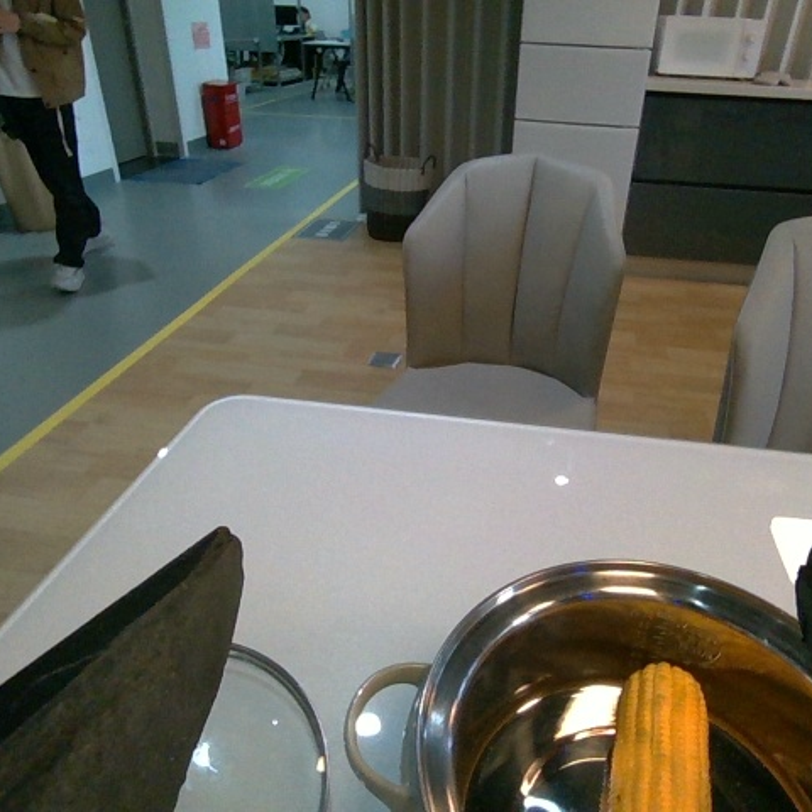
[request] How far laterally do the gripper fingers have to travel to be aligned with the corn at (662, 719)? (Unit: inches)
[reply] About 3.7 in right.
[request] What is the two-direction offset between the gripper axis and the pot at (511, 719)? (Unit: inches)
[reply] Move the gripper 0.9 in right and 10.7 in down.
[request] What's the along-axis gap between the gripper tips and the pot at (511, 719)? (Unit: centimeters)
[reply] Approx. 16.8 cm.
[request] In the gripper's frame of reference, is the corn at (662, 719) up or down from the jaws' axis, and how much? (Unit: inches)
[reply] The gripper should go 9.0 in down.
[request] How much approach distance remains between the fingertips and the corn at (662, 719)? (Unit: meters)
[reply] 0.136 m along the approach axis.
